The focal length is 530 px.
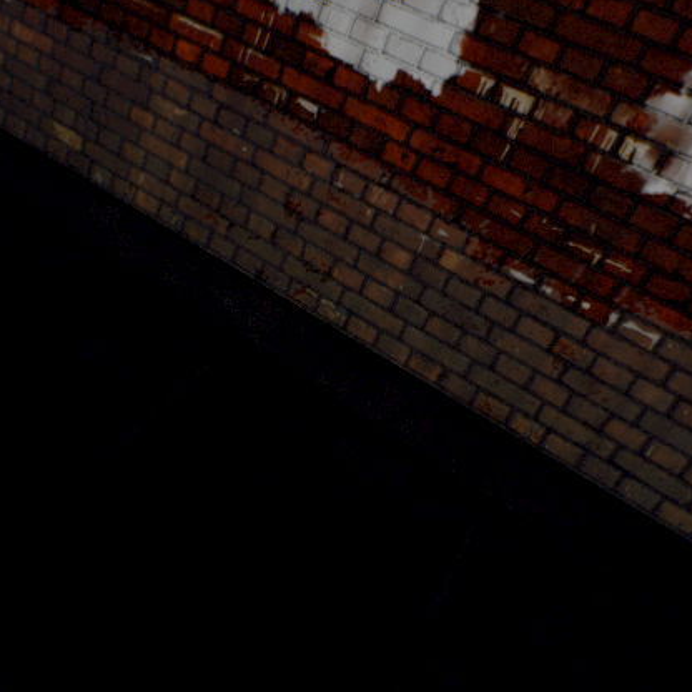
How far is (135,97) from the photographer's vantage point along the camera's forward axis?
2.48m

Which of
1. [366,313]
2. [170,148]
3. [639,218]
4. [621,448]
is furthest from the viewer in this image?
[170,148]

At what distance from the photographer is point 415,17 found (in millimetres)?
1856

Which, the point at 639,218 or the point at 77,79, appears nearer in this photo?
the point at 639,218

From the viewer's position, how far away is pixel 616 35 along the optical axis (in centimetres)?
161

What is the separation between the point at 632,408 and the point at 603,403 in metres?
0.10

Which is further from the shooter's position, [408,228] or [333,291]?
[333,291]

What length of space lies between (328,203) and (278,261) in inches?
14.5

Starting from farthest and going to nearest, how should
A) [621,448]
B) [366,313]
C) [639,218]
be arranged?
[366,313], [621,448], [639,218]

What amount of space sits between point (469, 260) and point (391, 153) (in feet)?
1.73

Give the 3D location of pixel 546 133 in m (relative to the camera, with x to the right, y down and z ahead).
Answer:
(0.72, -0.77, 1.79)

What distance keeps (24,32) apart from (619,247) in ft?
9.85

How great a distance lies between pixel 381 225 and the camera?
215cm

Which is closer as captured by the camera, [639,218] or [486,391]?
[639,218]

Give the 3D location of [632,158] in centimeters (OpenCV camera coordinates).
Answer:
(99, -65, 170)

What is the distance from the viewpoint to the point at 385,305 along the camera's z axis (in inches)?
88.6

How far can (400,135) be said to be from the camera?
6.60 feet

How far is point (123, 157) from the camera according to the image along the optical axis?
261 cm

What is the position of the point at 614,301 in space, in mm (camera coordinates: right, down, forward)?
(979, -166, 1864)

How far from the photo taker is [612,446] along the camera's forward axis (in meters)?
2.02

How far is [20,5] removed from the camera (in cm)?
262

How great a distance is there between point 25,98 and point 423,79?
7.06 ft

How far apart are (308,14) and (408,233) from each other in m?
0.97
